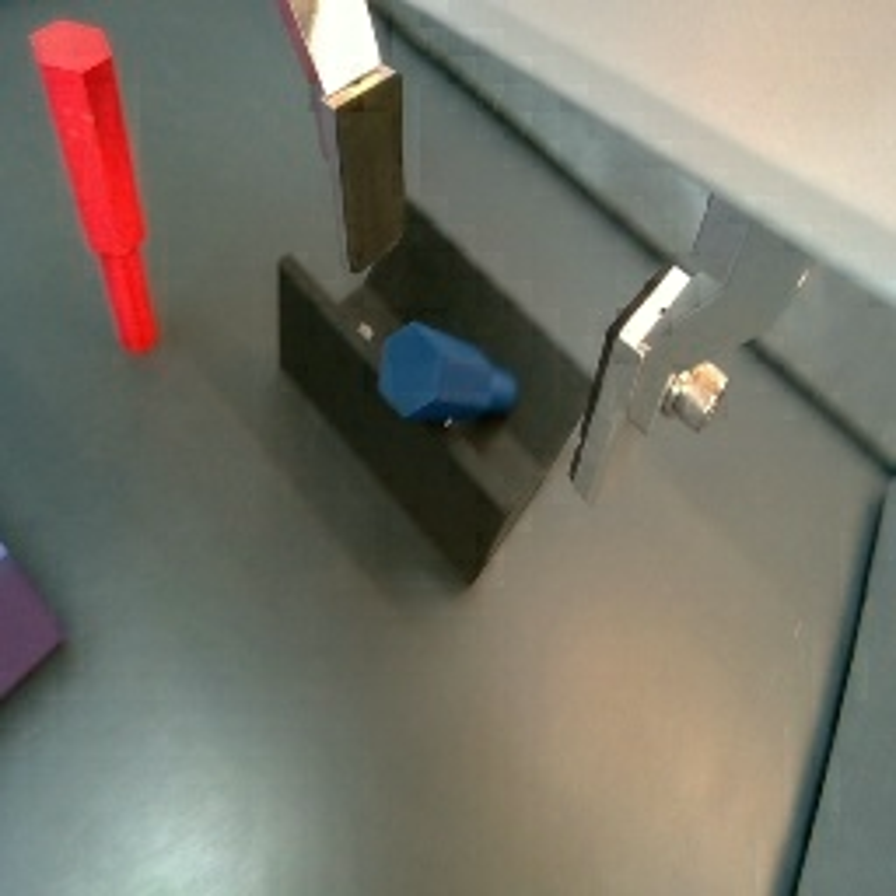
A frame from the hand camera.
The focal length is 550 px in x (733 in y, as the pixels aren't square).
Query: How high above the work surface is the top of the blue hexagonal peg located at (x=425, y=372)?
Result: roughly 8.6cm
